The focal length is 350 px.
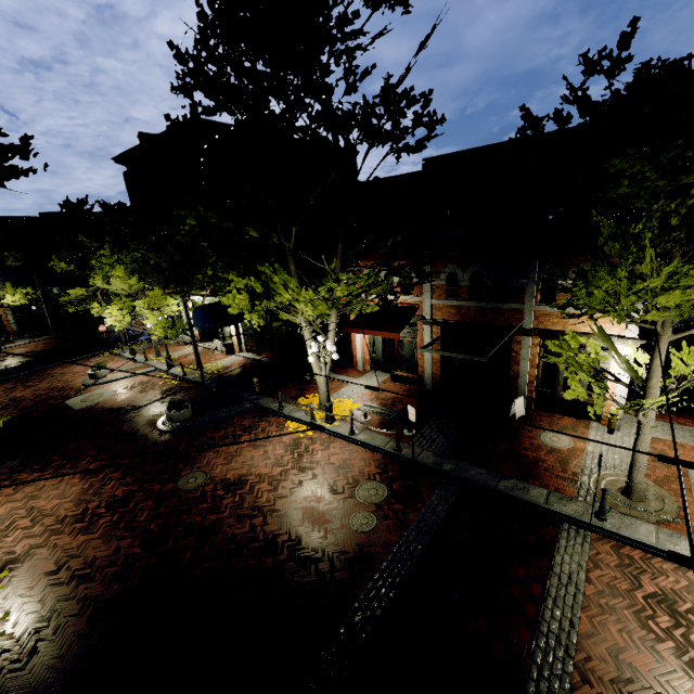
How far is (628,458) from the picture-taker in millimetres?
10688

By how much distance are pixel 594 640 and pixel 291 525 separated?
682cm

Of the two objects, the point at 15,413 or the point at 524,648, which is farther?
the point at 15,413

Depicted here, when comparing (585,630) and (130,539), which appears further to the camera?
(130,539)

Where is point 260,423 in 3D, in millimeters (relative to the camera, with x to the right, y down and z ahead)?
(-3692, 3274, 14859)

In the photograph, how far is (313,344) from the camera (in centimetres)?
1331

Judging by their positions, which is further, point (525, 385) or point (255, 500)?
point (525, 385)

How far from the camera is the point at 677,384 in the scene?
28.5 ft

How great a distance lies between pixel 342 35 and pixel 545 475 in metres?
16.2

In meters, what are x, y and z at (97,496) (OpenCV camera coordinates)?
(-8.11, 4.84, 11.27)

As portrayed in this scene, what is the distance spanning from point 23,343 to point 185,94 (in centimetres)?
3448

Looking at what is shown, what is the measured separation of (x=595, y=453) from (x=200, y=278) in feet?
47.4

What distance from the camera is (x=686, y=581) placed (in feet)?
23.6

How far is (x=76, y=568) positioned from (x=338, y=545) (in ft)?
21.7

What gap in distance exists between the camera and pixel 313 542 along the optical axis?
8.87m

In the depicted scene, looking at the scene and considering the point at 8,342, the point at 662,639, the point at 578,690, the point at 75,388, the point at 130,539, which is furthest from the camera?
the point at 8,342

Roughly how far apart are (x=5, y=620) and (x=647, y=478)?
642 inches

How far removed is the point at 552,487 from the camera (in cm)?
983

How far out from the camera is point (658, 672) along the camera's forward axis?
582 centimetres

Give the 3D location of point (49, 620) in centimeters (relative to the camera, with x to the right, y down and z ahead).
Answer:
(-645, 593, 752)

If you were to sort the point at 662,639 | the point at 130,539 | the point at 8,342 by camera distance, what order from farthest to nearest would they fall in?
the point at 8,342, the point at 130,539, the point at 662,639

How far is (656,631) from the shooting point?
6383 mm

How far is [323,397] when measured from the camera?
48.7 ft
